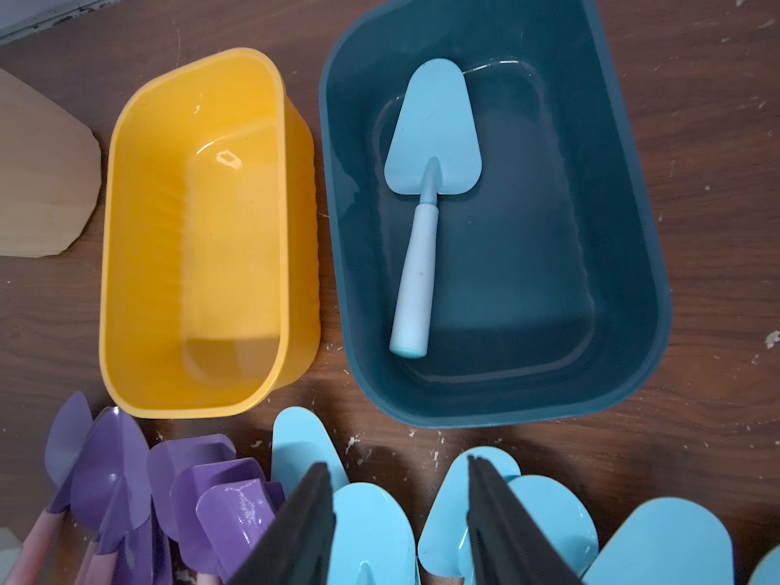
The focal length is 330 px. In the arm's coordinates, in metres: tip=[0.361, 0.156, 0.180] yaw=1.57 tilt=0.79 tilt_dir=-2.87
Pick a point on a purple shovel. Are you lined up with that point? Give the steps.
Purple shovel: at (69, 431)
Spot straight below the gripper: (436, 431)
Error right in the image ~ -0.369 m
Error up in the image ~ -0.012 m
Image right, in the arm's axes = (cos(yaw), sin(yaw)) = (cos(1.57), sin(1.57)) = (0.001, 1.000)
Image up, in the arm's axes = (-sin(yaw), cos(yaw)) = (-1.000, 0.001)
Move = error right * image right + error up * image up = -0.369 * (0.001, 1.000) + (-0.012) * (-1.000, 0.001) = (0.012, -0.369) m
New position = tip + move = (0.361, 0.156) + (0.012, -0.369) = (0.373, -0.213) m
Length of the move = sqrt(0.012**2 + (-0.369)**2) = 0.369 m
Lined up (within 0.02 m)? 0.369 >= 0.02, so no
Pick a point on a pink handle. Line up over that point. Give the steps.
Pink handle: at (40, 539)
Spot straight below the gripper: (436, 431)
Error right in the image ~ -0.381 m
Error up in the image ~ -0.102 m
Image right, in the arm's axes = (cos(yaw), sin(yaw)) = (cos(1.57), sin(1.57)) = (0.001, 1.000)
Image up, in the arm's axes = (-sin(yaw), cos(yaw)) = (-1.000, 0.001)
Move = error right * image right + error up * image up = -0.381 * (0.001, 1.000) + (-0.102) * (-1.000, 0.001) = (0.102, -0.381) m
New position = tip + move = (0.361, 0.156) + (0.102, -0.381) = (0.463, -0.225) m
Length of the move = sqrt(0.102**2 + (-0.381)**2) = 0.394 m
Lined up to begin with (within 0.02 m)? 0.394 >= 0.02, so no
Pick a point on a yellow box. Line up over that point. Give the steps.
Yellow box: at (209, 285)
Spot straight below the gripper: (436, 431)
Error right in the image ~ -0.214 m
Error up in the image ~ 0.119 m
Image right, in the arm's axes = (cos(yaw), sin(yaw)) = (cos(1.57), sin(1.57)) = (0.001, 1.000)
Image up, in the arm's axes = (-sin(yaw), cos(yaw)) = (-1.000, 0.001)
Move = error right * image right + error up * image up = -0.214 * (0.001, 1.000) + 0.119 * (-1.000, 0.001) = (-0.119, -0.214) m
New position = tip + move = (0.361, 0.156) + (-0.119, -0.214) = (0.242, -0.058) m
Length of the move = sqrt((-0.119)**2 + (-0.214)**2) = 0.245 m
Lined up to begin with (within 0.02 m)? 0.245 >= 0.02, so no
